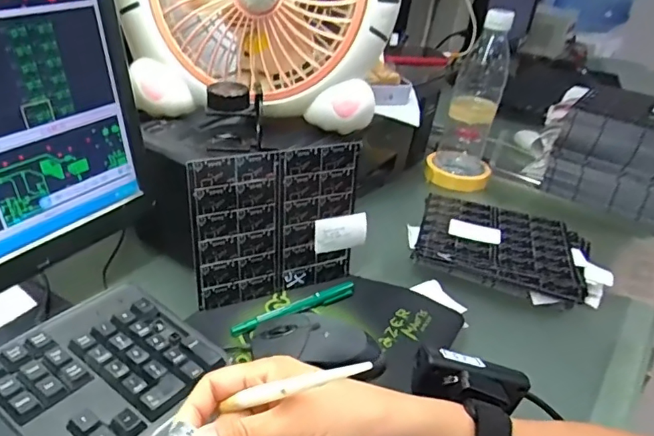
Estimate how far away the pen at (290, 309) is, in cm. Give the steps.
Edges: (230, 331), (354, 287)
Physical size across the line of sight ≈ 12.8 cm
Size in pixels = √((354 − 230)² + (331 − 287)²) = 132 px
Focal length ≈ 510 px
Depth = focal length × physical size ÷ size in pixels = 510 × 12.8 ÷ 132 = 49.5 cm
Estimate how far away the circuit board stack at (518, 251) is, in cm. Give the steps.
Edges: (419, 226), (583, 270)
Physical size across the line of sight ≈ 19.9 cm
Size in pixels = √((583 − 419)² + (270 − 226)²) = 170 px
Depth = focal length × physical size ÷ size in pixels = 510 × 19.9 ÷ 170 = 59.7 cm
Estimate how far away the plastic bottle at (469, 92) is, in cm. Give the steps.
Edges: (499, 8), (456, 175)
Physical size across the line of sight ≈ 24.8 cm
Size in pixels = √((499 − 456)² + (175 − 8)²) = 172 px
Depth = focal length × physical size ÷ size in pixels = 510 × 24.8 ÷ 172 = 73.5 cm
